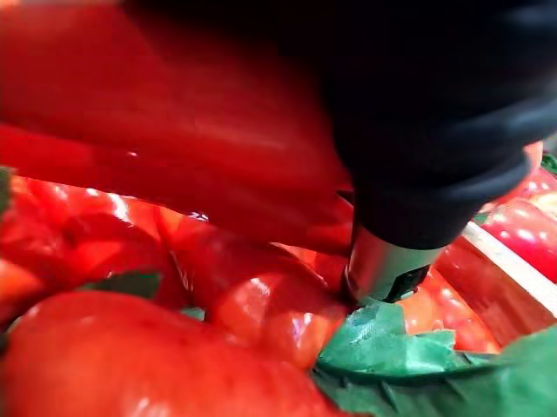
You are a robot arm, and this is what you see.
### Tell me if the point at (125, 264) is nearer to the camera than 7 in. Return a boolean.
true

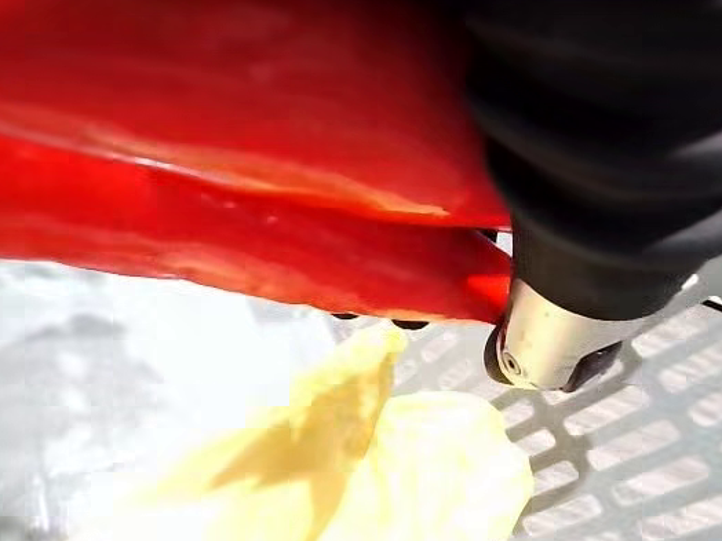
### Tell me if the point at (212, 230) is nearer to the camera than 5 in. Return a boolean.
true

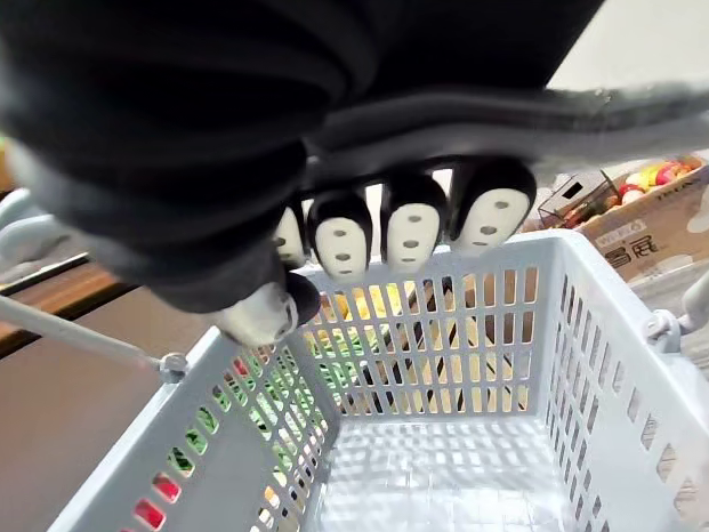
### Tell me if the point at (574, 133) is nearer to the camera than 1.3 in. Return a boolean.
false

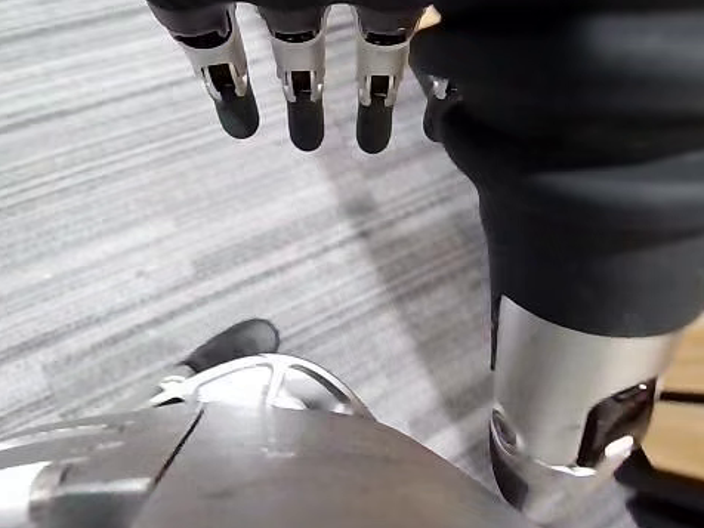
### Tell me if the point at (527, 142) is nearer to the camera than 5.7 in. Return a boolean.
true

